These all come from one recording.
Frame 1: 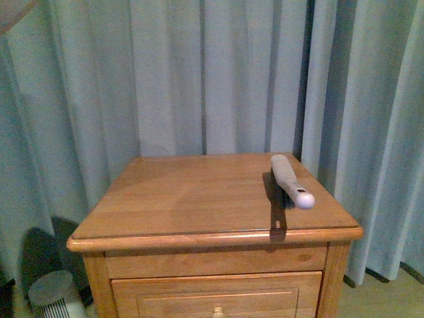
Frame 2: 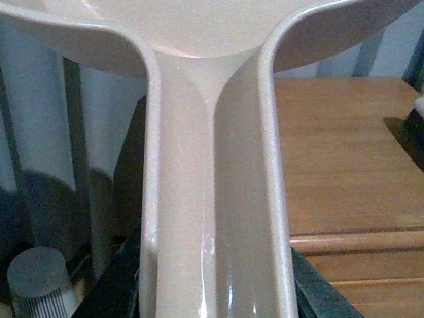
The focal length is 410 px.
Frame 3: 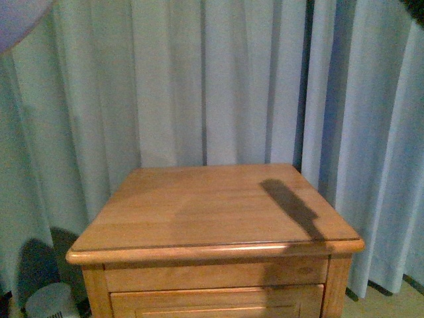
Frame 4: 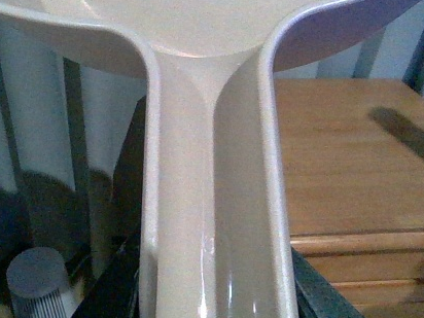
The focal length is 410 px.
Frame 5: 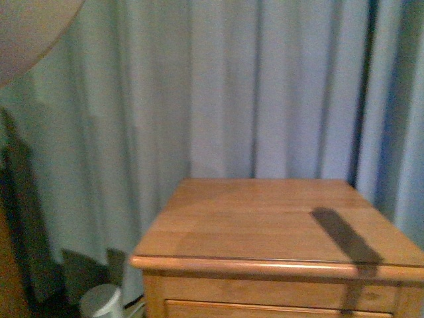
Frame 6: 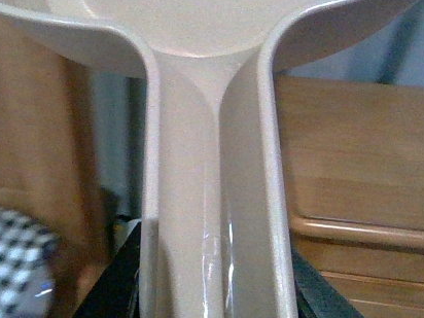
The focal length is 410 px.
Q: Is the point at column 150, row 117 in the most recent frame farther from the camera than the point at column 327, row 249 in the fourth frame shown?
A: No
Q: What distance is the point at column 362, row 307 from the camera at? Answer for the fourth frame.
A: 0.584 m
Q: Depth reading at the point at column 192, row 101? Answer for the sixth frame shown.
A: 0.116 m
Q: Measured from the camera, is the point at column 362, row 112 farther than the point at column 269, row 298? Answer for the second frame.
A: Yes
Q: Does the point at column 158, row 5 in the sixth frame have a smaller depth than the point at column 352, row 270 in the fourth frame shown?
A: Yes
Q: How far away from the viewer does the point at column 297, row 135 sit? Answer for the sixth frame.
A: 0.650 m
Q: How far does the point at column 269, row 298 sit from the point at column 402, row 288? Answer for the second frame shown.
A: 0.572 m
